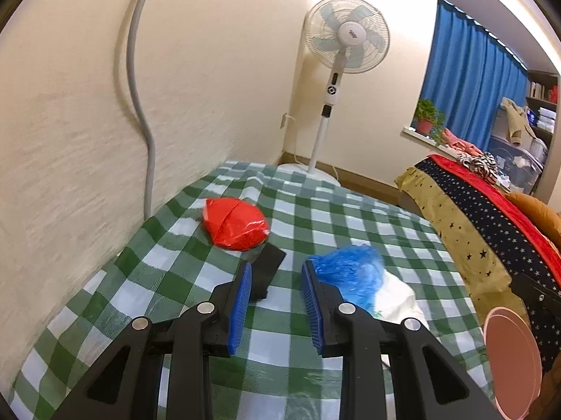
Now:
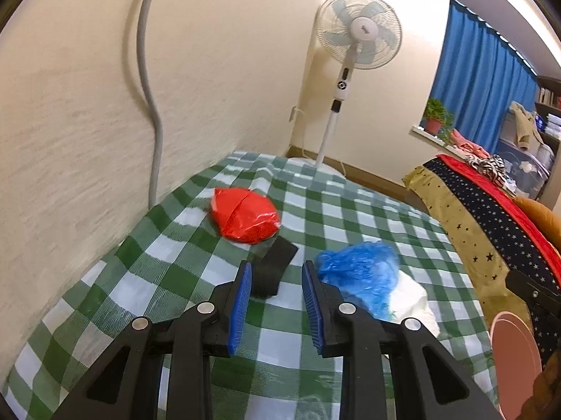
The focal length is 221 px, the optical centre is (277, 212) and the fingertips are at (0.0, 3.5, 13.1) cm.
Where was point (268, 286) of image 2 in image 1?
[258, 291]
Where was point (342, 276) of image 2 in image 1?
[327, 279]
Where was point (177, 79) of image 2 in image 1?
[167, 96]
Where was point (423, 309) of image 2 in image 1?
[412, 308]
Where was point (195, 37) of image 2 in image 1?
[182, 54]
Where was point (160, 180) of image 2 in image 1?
[154, 193]
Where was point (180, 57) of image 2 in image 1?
[169, 74]
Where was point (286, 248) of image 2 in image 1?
[275, 254]
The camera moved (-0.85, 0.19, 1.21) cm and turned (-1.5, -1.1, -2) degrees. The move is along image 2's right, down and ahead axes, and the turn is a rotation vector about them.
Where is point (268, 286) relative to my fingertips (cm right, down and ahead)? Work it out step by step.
In image 1: (258, 291)
Lens distortion: small
Without the rotation = (258, 291) rotated by (1.5, 1.1, 2) degrees = (260, 284)
Disparity in x = 260 - 268 = -8 px, too small to triangulate
Depth by eye ≈ 17.3 cm
Right of the camera ≈ -0.7 cm
Down from the camera ≈ 6.1 cm
Offset = (right, down, depth) - fingertips = (-0.7, 6.1, 17.3) - (0.0, 3.5, 13.1) = (-0.7, 2.6, 4.2) cm
Is that point where the fingertips would close? no
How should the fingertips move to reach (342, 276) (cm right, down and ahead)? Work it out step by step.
In image 1: (327, 279)
Lens distortion: too large to triangulate
Depth by eye ≈ 18.9 cm
Right of the camera ≈ 5.9 cm
Down from the camera ≈ 5.9 cm
Offset = (right, down, depth) - fingertips = (5.9, 5.9, 18.9) - (0.0, 3.5, 13.1) = (5.9, 2.4, 5.8) cm
Is that point where the fingertips would close? no
